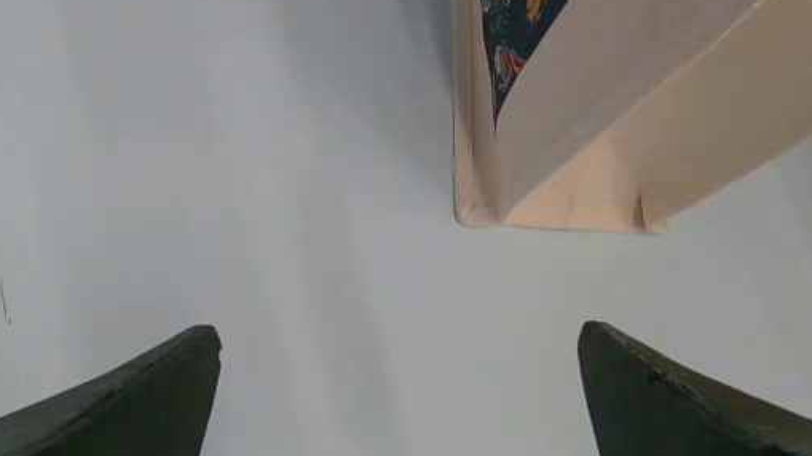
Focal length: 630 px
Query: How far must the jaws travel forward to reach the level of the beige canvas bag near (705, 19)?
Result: 0.112 metres
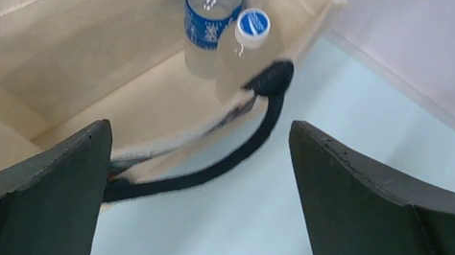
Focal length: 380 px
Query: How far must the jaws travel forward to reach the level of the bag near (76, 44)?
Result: 0.203 metres
